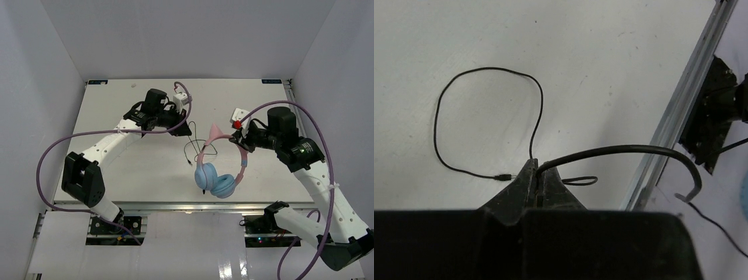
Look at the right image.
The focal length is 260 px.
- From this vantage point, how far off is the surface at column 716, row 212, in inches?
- Approx. 20.0 inches
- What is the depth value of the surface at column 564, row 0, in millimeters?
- Approx. 378 millimeters
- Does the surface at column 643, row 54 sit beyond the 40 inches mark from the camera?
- Nope
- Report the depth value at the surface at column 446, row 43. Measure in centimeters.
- Approx. 30.2 centimeters
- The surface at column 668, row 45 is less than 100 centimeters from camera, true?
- Yep
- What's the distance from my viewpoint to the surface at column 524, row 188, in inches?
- Approx. 3.9 inches
